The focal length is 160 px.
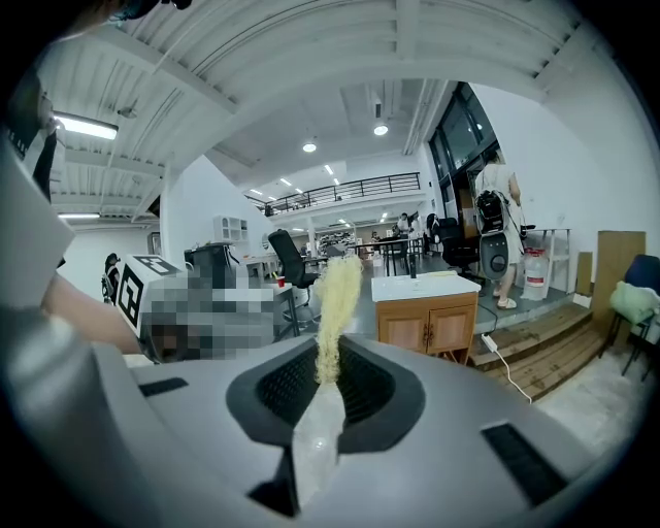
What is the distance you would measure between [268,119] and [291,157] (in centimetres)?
232.1

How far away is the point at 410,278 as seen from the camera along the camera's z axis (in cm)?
103.7

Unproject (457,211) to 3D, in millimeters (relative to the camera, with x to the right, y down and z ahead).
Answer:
(3966, -1472, 3947)

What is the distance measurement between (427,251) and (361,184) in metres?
4.04

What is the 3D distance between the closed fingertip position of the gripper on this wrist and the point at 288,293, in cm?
127.2

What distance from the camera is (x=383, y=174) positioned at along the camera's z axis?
6.36m

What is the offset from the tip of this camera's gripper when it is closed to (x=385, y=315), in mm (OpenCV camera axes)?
(304, 252, 683)

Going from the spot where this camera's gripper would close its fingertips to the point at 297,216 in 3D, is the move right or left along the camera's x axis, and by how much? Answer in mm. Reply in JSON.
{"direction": "left", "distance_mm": 1564}

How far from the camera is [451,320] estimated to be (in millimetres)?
690

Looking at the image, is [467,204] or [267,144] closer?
[467,204]

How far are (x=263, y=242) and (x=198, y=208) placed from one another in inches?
100.52

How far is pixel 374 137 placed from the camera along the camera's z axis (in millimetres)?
5543

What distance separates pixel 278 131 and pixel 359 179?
4050 mm

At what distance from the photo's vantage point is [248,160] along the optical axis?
6336 mm

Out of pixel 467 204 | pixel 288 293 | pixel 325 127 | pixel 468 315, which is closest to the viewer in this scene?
pixel 468 315

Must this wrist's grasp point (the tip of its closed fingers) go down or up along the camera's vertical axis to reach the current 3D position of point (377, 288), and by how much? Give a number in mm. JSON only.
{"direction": "down", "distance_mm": 134}

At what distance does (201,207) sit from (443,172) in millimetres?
7308

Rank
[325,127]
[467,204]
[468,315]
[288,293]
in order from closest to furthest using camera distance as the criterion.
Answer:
1. [468,315]
2. [288,293]
3. [467,204]
4. [325,127]

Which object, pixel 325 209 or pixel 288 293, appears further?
pixel 325 209

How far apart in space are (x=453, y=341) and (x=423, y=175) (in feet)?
22.49

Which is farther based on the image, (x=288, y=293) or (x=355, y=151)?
(x=355, y=151)

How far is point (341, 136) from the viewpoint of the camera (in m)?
5.63

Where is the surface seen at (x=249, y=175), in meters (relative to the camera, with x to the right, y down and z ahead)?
(-4.415, -4.515, 7.273)

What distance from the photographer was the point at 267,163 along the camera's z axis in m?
6.74

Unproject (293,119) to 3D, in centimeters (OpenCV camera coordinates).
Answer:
(-135.6, -512.6, 445.7)

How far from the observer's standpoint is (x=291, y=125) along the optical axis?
4.76 meters

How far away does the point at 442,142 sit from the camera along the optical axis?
3.65m
